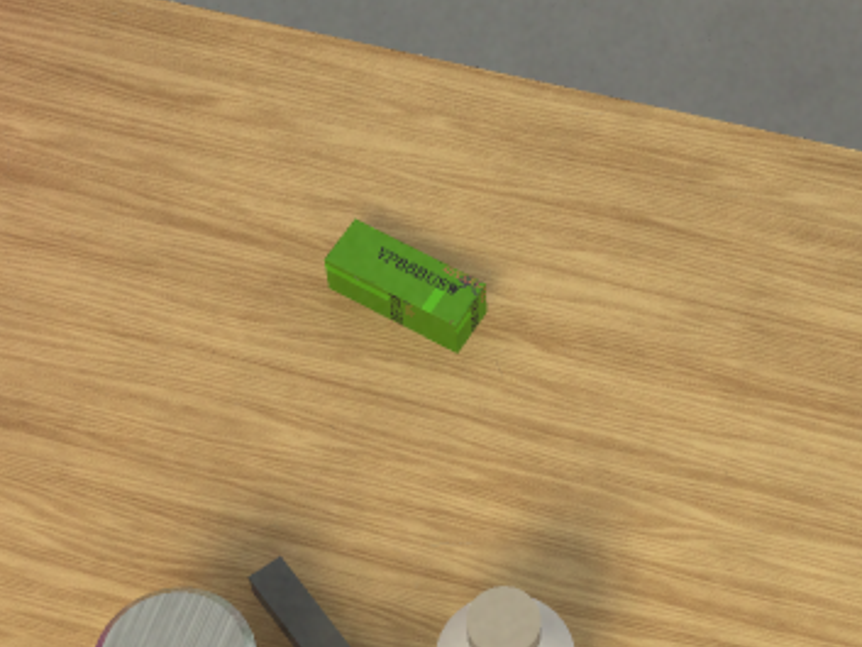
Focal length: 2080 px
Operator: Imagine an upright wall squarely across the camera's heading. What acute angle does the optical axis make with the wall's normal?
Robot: 59°
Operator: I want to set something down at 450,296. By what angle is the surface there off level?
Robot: 0°
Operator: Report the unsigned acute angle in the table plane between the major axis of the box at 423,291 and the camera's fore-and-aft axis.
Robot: 53°
